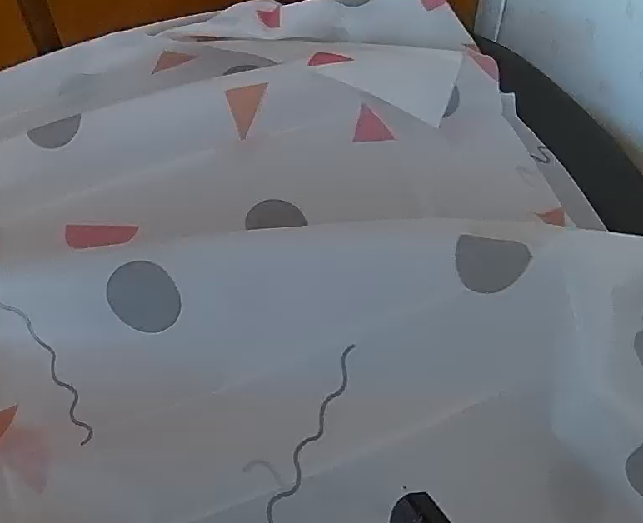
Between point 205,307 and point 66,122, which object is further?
point 66,122

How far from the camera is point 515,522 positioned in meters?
0.176

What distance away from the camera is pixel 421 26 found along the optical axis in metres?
0.295

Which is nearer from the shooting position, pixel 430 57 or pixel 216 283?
pixel 216 283

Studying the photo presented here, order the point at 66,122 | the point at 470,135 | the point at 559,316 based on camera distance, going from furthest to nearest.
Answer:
the point at 470,135, the point at 66,122, the point at 559,316

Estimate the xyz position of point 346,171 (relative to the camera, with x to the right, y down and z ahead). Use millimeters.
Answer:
(15, -48, 277)

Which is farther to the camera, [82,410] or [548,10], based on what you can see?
[548,10]

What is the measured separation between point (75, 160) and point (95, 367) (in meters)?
0.118

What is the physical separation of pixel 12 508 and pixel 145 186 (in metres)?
0.174

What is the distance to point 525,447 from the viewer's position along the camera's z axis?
194 mm

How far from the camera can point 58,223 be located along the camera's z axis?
0.791 ft

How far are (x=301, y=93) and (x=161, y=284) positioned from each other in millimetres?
149

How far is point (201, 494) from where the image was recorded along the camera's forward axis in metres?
0.173

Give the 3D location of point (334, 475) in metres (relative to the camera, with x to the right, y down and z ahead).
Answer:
(0.007, 0.079, 0.182)

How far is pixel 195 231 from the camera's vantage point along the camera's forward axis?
25.0 centimetres

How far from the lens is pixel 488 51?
0.411m

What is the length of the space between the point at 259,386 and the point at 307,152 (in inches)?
5.38

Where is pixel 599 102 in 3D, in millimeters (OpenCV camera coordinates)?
(238, -138, 371)

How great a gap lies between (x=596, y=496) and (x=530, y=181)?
0.601 ft

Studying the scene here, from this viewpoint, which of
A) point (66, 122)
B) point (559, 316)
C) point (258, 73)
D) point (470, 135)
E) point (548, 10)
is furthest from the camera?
point (548, 10)

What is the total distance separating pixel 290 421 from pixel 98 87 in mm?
262

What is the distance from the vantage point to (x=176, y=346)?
0.199m

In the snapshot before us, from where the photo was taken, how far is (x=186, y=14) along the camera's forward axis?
0.351 meters
